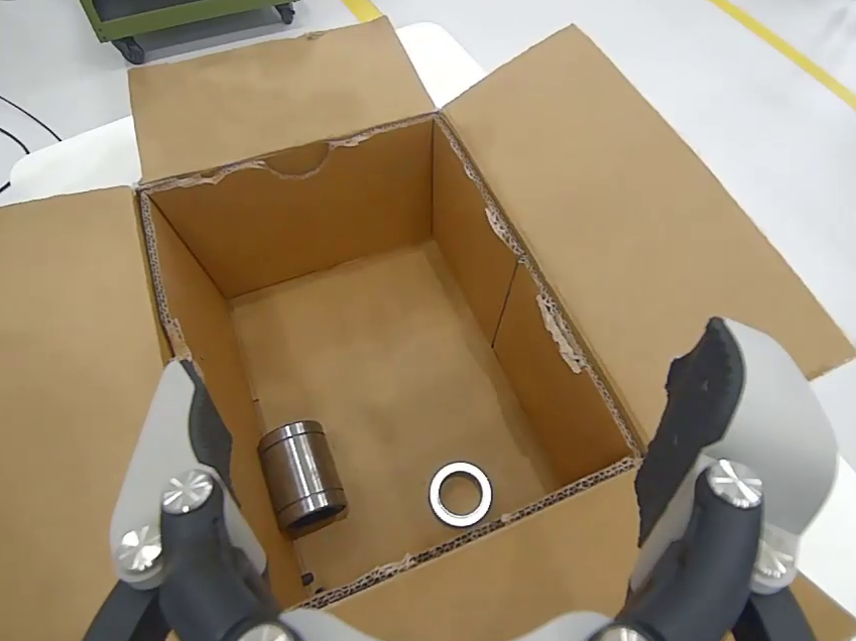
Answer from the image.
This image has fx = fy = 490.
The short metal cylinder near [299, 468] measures 5.0 centimeters across.
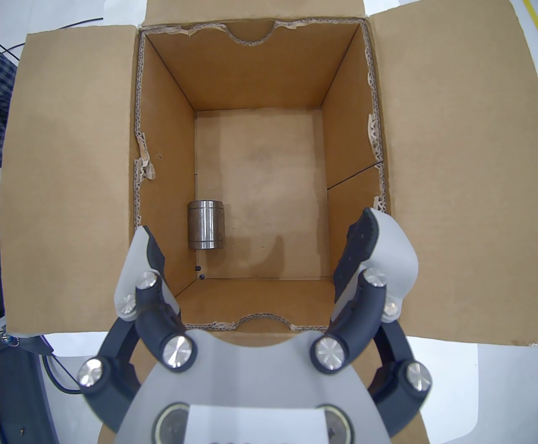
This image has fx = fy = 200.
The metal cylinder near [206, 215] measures 5.1 centimeters across.
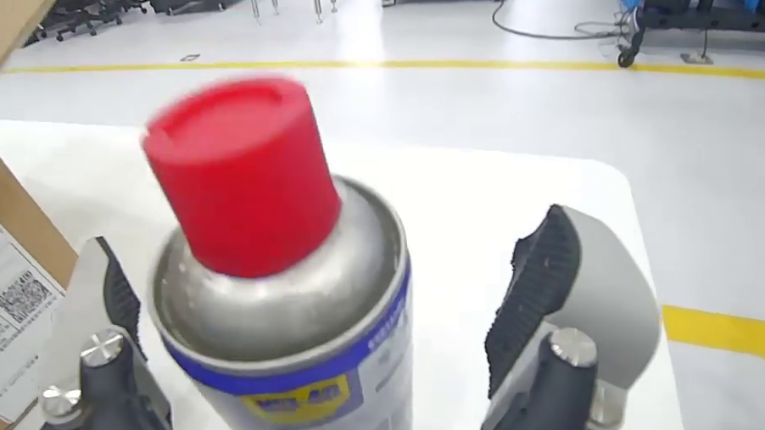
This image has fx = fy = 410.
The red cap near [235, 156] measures 3.1 centimeters across.
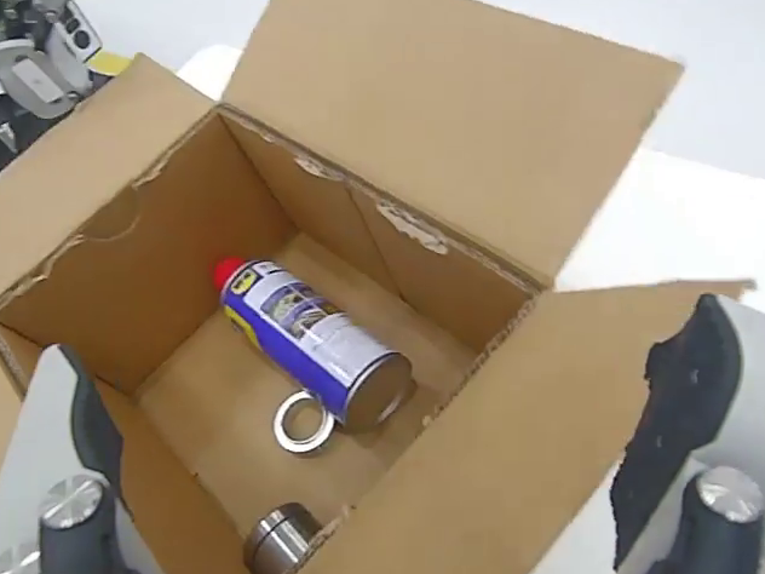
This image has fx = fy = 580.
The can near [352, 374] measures 5.9 centimeters across.
